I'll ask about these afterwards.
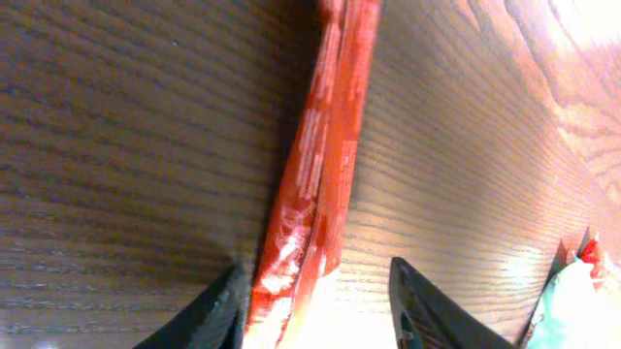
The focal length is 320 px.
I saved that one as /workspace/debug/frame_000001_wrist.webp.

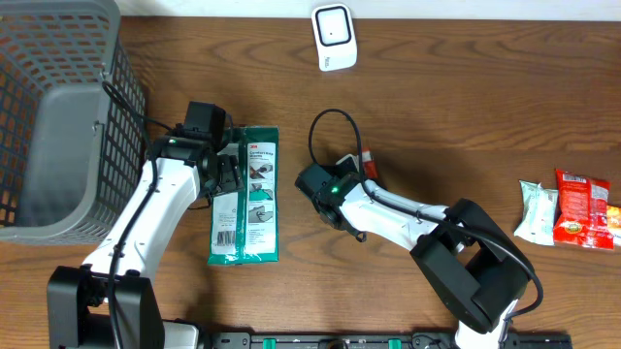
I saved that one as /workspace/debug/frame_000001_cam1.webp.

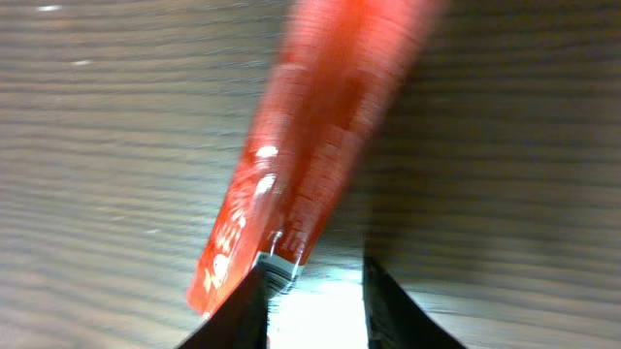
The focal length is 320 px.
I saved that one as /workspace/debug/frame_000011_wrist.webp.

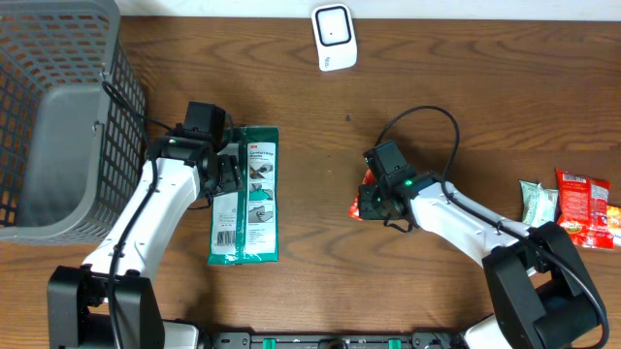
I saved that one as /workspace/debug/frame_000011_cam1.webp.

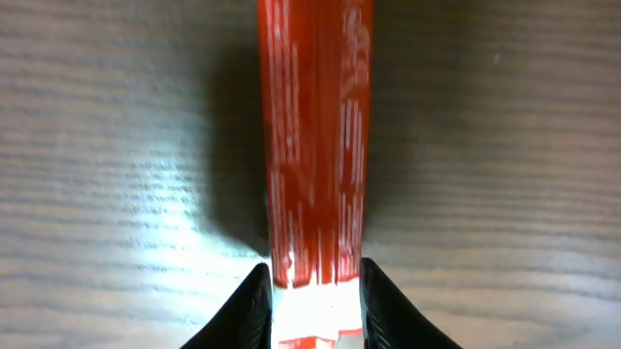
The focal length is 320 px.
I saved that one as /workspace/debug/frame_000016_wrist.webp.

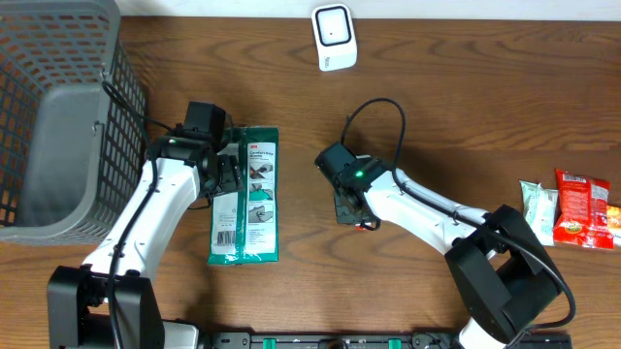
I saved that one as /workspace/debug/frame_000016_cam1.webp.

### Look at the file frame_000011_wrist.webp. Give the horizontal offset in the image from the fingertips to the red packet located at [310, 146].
right by 0.1 cm

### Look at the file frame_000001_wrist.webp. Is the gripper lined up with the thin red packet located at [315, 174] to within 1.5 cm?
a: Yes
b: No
b: No

